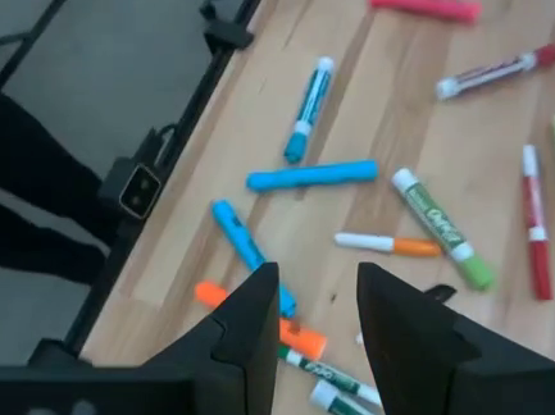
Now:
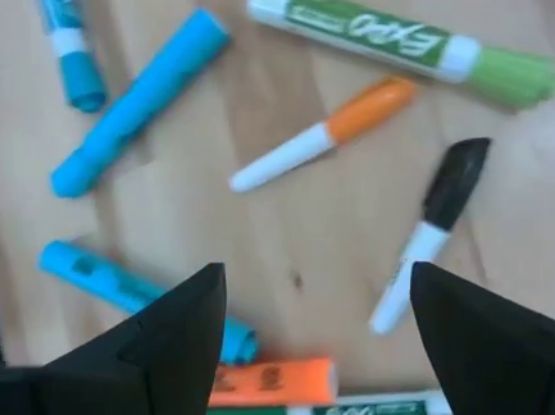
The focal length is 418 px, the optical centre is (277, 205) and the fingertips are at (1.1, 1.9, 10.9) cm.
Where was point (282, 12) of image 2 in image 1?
[406, 188]
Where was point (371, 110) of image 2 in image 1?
[415, 248]
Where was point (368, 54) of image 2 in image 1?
[429, 227]
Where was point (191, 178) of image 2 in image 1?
[315, 221]
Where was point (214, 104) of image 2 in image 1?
[348, 198]
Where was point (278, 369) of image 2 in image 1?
[300, 329]
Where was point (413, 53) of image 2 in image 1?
[446, 238]
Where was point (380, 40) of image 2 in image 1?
[437, 225]
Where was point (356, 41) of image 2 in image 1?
[428, 219]
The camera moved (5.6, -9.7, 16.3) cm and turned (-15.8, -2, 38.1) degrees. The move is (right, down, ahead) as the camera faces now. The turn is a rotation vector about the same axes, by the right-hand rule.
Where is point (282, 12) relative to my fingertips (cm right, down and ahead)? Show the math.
Same point in image 1: (406, 188)
Lens distortion: small
Corrected for the turn = (406, 188) rotated by (15.8, 2, -38.1) degrees = (351, -14)
Shift in x = 351 − 282 = 69 px
Pixels from centre = 351 − 277 = 74 px
Depth = (focal length × move right − pixels from centre × move ahead) / shift = (418 × 5.6 − 74 × 16.3) / 69 = (2340.8 − 1206.2) / 69 = 1134.6 / 69 = 16.4 cm
Right of the camera = (x − centre x) × depth / focal length = (282 − 277) × 16.4 / 418 = 0.2 cm
Down from the camera = (y − centre y) × depth / focal length = (12 − 205) × 16.4 / 418 = -7.6 cm
From the fingertips = (right, down, depth) − fingertips = (0.2, -7.6, 16.4) − (1.1, 1.9, 10.9) = (-0.9, -9.5, 5.5) cm
Between the fingers? no
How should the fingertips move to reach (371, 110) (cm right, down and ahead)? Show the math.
Same point in image 1: (415, 248)
Lens distortion: small
Corrected for the turn = (415, 248) rotated by (15.8, 2, -38.1) degrees = (395, 35)
Shift in y = 35 − 110 = -75 px
Pixels from centre = 35 − 205 = -170 px
Depth = (focal length × move down − pixels from centre × move ahead) / shift = (418 × (-9.7) − (-170) × 16.3) / (-75) = (-4054.6 − (-2771)) / (-75) = -1283.6 / (-75) = 17.1 cm
Right of the camera = (x − centre x) × depth / focal length = (371 − 277) × 17.1 / 418 = 3.8 cm
Down from the camera = (y − centre y) × depth / focal length = (110 − 205) × 17.1 / 418 = -3.9 cm
From the fingertips = (right, down, depth) − fingertips = (3.8, -3.9, 17.1) − (1.1, 1.9, 10.9) = (2.7, -5.8, 6.2) cm
Between the fingers? no
